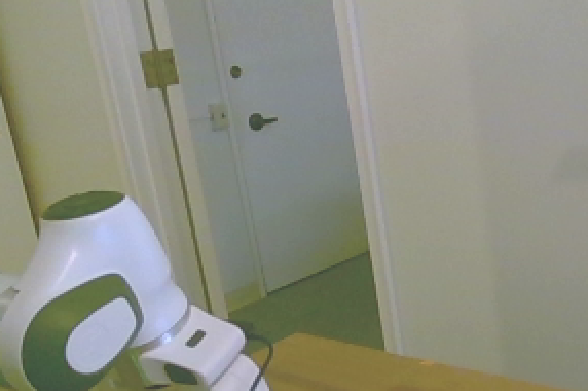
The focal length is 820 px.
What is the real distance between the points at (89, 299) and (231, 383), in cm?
15.4
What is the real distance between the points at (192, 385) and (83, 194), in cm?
19.3
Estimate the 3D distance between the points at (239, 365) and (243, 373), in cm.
0.9
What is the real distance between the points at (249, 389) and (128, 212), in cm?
19.3
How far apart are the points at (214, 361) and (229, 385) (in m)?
0.028
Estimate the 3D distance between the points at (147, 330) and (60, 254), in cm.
10.6
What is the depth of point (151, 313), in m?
0.716
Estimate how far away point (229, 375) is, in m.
0.739
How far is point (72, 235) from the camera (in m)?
0.658
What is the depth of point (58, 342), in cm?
62.0
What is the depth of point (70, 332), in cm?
62.5
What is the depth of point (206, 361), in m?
0.720
